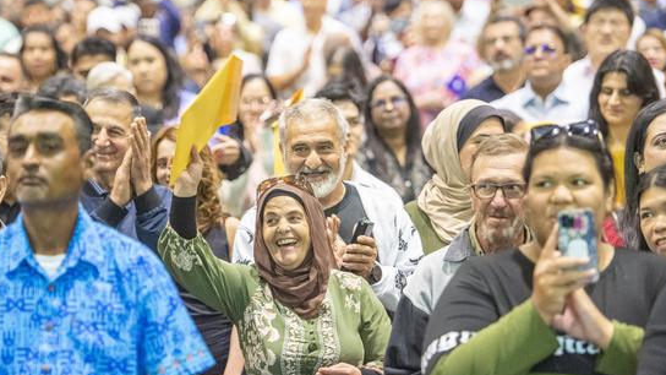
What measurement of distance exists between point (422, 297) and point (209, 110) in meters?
1.25

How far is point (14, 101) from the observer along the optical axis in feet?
36.4

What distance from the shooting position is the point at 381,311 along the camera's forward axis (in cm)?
784

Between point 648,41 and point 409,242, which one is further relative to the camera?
point 648,41

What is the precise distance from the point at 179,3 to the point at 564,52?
40.4 ft

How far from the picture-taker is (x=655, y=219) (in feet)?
25.6

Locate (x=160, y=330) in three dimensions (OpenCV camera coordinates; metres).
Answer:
(-0.42, 0.35, 5.59)

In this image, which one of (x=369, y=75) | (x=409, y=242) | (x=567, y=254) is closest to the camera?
(x=567, y=254)

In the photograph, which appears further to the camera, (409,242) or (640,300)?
(409,242)

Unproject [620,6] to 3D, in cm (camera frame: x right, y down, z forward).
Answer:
(175, -110, 1397)

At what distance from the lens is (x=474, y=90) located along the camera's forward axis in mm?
14011

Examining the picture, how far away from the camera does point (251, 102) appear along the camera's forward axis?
45.2 ft

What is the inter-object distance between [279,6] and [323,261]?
15.2 meters

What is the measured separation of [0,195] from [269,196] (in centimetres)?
160

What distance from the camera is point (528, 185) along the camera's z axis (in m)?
5.79

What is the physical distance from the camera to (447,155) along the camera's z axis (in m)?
9.17

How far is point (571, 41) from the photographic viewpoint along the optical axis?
14737 mm

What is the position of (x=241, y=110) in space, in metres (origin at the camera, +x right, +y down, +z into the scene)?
(-0.55, -0.46, 13.82)

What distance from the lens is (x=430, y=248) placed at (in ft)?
30.3

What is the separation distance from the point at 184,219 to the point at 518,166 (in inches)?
44.2

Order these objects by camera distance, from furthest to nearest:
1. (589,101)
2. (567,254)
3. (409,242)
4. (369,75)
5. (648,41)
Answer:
(369,75)
(648,41)
(589,101)
(409,242)
(567,254)

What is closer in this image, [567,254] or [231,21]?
[567,254]

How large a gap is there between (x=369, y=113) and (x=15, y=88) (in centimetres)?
226
